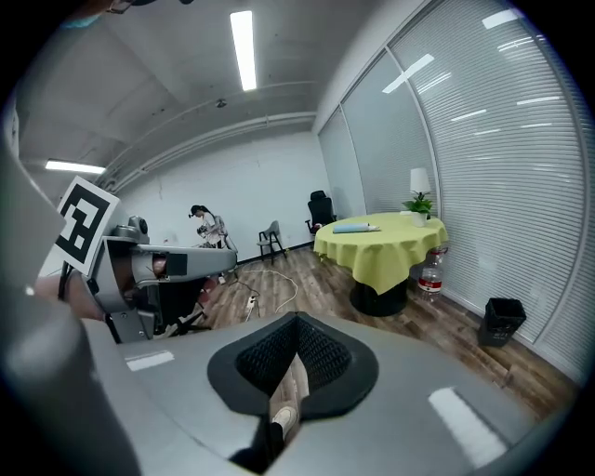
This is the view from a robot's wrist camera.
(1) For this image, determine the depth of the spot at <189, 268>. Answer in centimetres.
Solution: 10.7
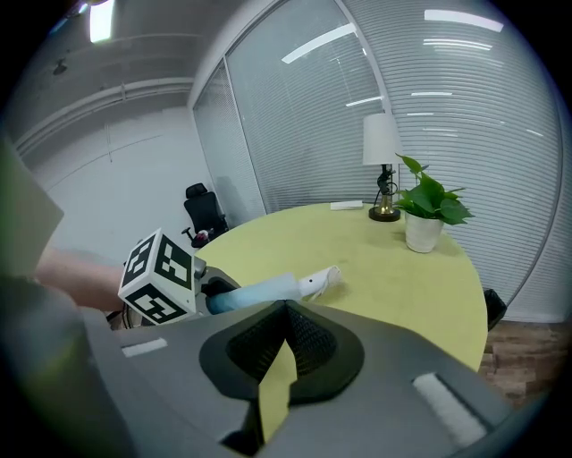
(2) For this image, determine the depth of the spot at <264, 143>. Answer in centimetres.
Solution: 96.0
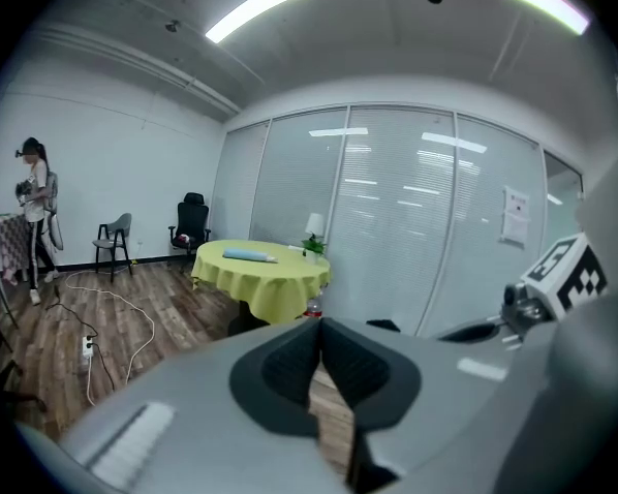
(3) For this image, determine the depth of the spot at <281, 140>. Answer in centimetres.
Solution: 170.8
